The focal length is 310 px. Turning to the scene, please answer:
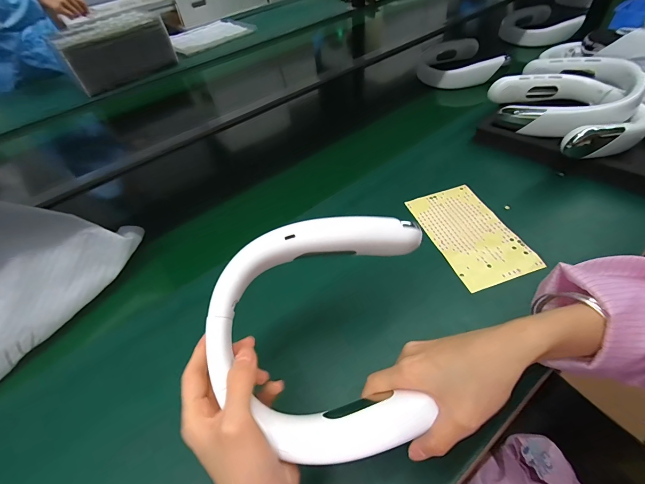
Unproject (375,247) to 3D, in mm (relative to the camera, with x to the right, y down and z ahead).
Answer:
(48, 5, 280)

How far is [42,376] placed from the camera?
424mm

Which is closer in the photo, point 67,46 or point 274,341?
point 274,341

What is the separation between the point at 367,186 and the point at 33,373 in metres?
0.550

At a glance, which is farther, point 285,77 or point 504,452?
point 285,77

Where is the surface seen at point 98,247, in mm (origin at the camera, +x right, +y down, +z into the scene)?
(-322, 7, 445)

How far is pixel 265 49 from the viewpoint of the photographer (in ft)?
5.237

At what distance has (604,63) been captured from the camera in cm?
56.5

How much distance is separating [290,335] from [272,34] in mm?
1669

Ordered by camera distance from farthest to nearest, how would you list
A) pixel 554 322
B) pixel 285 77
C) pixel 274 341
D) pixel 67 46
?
pixel 285 77 → pixel 67 46 → pixel 274 341 → pixel 554 322

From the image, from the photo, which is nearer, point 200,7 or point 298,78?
point 200,7

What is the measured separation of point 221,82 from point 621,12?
4.948 feet

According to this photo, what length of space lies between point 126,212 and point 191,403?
5.330 ft

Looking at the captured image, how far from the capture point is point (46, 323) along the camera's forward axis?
0.414 m

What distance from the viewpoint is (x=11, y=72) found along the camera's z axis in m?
1.126

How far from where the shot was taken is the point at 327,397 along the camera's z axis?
1.187ft

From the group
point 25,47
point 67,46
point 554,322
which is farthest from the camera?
point 25,47

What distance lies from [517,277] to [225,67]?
1602 mm

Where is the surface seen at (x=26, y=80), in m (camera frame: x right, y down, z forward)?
(-1.072, -0.585, 1.123)

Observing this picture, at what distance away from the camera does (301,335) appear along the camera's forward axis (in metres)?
0.380

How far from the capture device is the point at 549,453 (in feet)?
1.440

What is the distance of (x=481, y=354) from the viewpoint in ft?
0.754

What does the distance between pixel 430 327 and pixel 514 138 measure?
39.5 centimetres
